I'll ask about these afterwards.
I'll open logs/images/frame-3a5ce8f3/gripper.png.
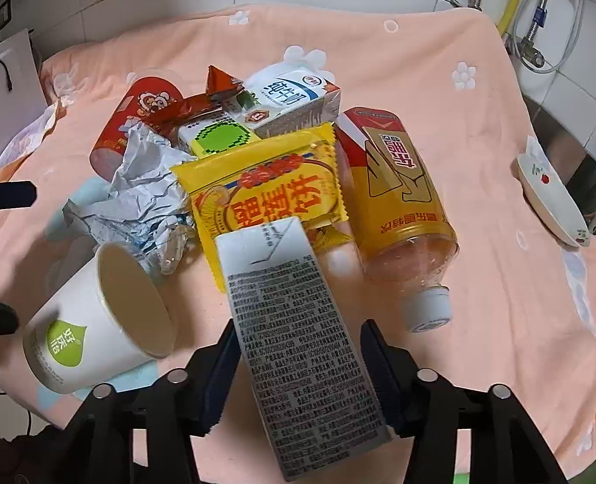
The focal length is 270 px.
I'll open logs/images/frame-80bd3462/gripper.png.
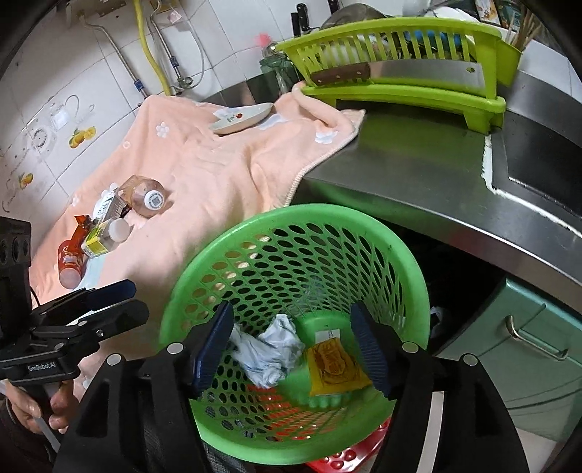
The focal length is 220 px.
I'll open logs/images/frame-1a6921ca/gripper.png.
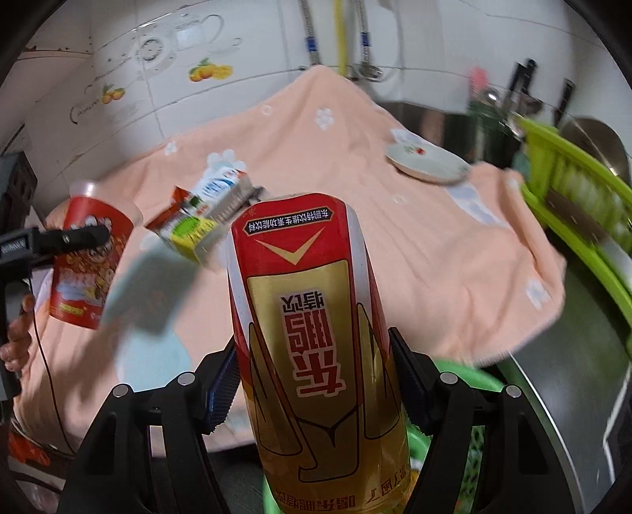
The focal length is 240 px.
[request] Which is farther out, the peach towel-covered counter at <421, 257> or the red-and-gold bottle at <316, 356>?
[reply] the peach towel-covered counter
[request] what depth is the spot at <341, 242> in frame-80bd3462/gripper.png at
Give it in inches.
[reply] around 10.2 in
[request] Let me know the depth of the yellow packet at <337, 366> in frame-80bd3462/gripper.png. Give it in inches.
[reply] around 10.6 in
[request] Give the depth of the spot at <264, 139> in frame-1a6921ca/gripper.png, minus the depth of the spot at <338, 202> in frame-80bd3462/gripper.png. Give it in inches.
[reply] 8.9 in
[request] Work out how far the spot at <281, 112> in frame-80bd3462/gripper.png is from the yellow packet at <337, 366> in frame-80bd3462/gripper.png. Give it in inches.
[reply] around 21.2 in
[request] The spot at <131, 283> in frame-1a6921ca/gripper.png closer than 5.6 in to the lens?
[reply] no
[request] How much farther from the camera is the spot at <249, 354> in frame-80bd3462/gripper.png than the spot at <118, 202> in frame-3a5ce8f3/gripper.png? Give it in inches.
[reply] 4.7 in
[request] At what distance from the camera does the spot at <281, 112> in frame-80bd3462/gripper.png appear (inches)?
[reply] around 18.7 in
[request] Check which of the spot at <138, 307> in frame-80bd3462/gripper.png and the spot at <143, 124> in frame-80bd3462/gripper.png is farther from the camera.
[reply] the spot at <143, 124> in frame-80bd3462/gripper.png
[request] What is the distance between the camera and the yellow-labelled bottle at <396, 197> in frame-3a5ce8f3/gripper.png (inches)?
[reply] around 5.8 in
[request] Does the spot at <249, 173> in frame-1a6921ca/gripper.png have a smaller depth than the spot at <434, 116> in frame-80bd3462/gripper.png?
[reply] no
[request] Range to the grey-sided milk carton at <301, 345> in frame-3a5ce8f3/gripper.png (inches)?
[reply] around 3.5 in
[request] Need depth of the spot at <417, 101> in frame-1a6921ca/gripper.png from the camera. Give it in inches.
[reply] around 19.7 in
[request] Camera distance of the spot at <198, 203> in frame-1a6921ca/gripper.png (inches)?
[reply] around 13.6 in
